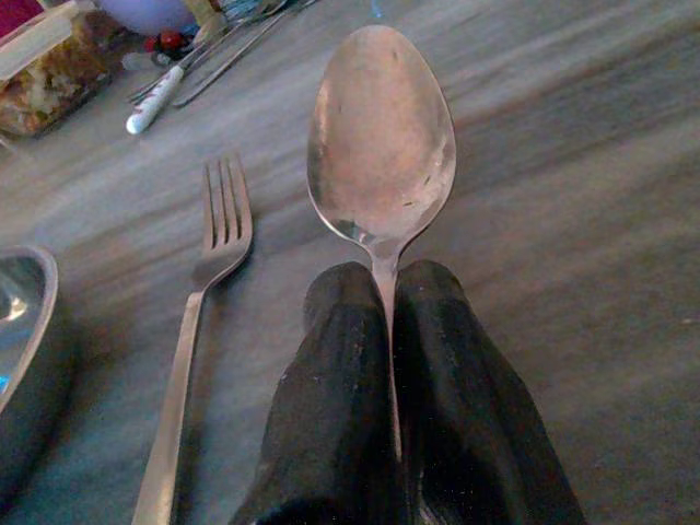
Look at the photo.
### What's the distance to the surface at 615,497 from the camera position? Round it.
Its depth is about 8cm.

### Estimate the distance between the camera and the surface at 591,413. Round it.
I'd say 9cm.

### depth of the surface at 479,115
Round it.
It's about 15cm away.

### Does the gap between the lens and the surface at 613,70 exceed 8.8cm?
yes

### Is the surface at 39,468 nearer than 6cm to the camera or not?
no

